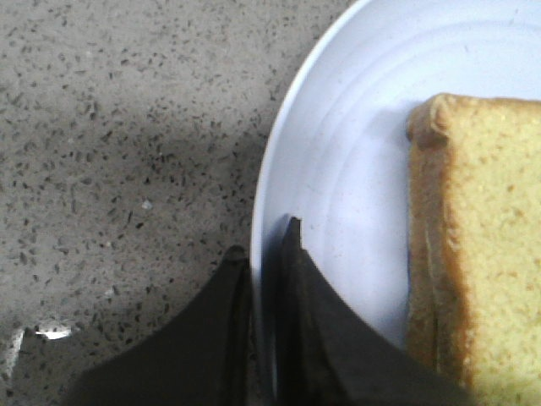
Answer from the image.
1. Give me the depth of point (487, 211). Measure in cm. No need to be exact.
13 cm
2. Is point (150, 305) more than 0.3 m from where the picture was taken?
nope
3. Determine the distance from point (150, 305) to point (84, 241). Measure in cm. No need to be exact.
3 cm
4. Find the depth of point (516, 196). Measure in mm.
132 mm
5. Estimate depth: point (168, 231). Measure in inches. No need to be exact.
5 in
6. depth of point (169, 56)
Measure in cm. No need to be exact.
15 cm
